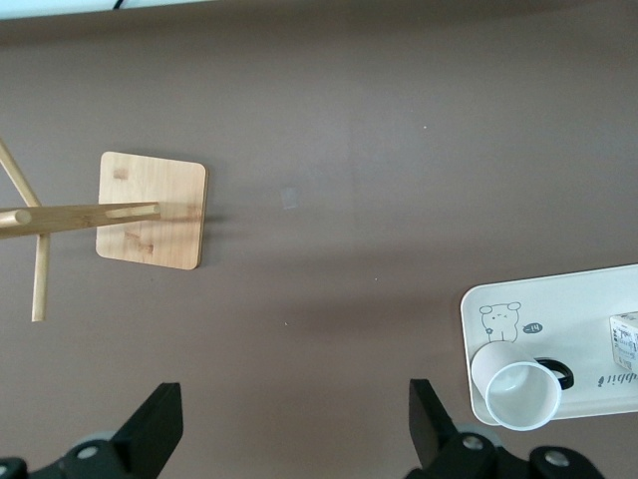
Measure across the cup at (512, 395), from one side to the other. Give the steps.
Actual size ≈ 9.9 cm
Edge pixels: (501, 425), (529, 355)
Size in the image = √((529 - 501)² + (425 - 355)²) = 75 px
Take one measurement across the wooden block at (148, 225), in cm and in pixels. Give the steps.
Actual size ≈ 16.0 cm
Edge pixels: (144, 263), (157, 158)
Size in the image = √((157 - 144)² + (263 - 158)²) = 106 px
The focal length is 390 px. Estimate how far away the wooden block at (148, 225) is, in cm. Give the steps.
Depth = focal length × actual size / size in the image = 390 × 16.0 / 106 = 58.9 cm
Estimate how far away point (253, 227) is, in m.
0.58
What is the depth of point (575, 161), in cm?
53.2
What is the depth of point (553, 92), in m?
0.52
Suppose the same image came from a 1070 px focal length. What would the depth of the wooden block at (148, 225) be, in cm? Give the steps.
Depth = focal length × actual size / size in the image = 1070 × 16.0 / 106 = 161.5 cm
